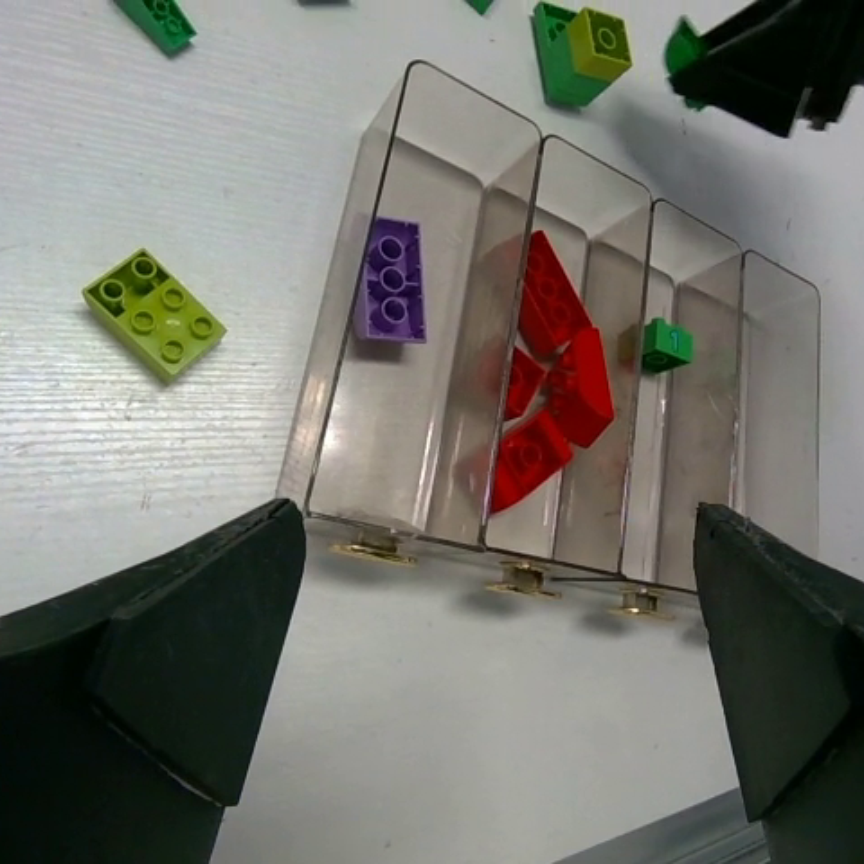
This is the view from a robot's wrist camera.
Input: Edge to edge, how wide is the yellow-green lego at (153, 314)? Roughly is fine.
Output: 0.03 m
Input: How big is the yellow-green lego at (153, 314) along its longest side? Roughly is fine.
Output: 0.05 m
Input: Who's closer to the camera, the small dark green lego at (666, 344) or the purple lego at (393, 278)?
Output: the purple lego
